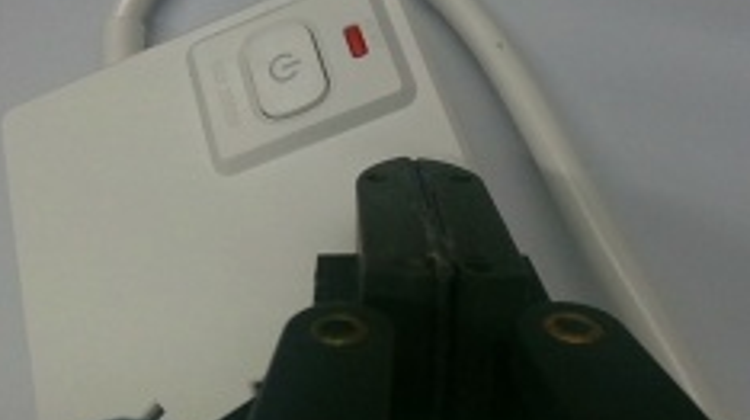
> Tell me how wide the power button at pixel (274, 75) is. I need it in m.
approximately 0.013 m
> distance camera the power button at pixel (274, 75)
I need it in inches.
approximately 4.9 in
